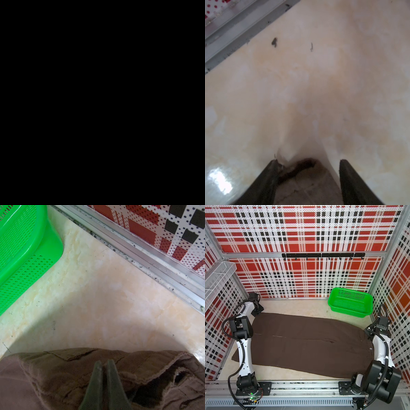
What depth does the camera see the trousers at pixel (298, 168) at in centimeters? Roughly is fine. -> 10
